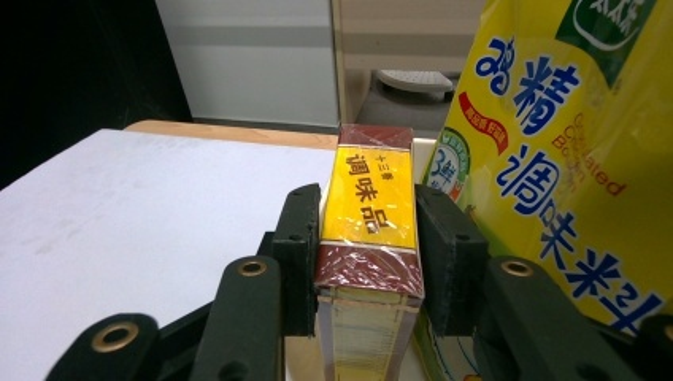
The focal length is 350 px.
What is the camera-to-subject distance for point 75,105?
1.228 m

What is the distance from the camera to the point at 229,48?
1351 millimetres

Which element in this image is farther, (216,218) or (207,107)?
(207,107)

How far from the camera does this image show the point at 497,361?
0.219ft

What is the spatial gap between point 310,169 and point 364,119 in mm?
1354

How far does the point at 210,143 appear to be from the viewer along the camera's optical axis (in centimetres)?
38.7

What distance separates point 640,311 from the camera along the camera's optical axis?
2.85 inches

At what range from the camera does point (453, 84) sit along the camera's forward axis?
1.687 meters

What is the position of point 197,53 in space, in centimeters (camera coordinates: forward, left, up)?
(139.2, 55.7, 56.2)

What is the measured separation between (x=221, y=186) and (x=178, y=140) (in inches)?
4.61

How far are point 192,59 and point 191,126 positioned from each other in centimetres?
112.2

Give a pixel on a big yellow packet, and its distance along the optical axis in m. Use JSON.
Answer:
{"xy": [557, 159], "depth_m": 0.094}

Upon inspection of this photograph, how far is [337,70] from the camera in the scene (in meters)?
1.328

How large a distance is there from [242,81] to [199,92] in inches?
8.88

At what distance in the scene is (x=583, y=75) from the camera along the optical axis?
0.086 meters

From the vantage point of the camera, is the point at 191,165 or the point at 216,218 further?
the point at 191,165

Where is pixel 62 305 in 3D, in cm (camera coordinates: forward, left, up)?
(23.4, 18.6, -7.8)

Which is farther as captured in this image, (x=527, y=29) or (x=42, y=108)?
(x=42, y=108)
